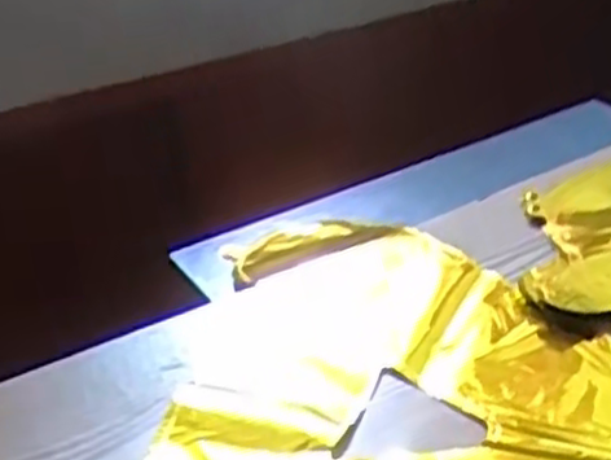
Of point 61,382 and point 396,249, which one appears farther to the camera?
point 396,249

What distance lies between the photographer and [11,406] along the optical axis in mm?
509

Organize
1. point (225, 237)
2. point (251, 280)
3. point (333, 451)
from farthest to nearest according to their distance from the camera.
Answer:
1. point (225, 237)
2. point (251, 280)
3. point (333, 451)

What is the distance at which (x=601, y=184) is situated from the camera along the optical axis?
66.0 cm

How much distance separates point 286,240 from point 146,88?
49.8 cm

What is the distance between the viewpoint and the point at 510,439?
448mm

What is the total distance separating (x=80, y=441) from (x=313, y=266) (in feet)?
0.635

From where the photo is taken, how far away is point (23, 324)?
31.71 inches

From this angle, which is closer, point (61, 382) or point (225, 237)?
point (61, 382)

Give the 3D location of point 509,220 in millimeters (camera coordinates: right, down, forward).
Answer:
(149, -7, 678)

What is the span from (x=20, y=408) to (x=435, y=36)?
808 millimetres

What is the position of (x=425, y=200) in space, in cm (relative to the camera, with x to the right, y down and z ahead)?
(9.8, -2.4, 76.3)

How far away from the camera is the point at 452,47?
46.71 inches

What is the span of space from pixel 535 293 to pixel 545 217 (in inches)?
3.83

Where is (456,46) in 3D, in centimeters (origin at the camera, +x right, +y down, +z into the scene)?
(18.9, -22.7, 118.4)

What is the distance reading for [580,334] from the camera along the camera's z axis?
52.5 centimetres

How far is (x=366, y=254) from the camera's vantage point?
0.624 m

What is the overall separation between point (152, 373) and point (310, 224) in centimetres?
20.0

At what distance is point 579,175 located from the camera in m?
0.670

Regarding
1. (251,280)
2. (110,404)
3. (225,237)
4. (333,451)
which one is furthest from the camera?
(225,237)

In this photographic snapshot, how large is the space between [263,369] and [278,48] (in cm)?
50.2

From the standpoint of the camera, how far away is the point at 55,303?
820 mm

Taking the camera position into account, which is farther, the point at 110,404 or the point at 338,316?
the point at 338,316
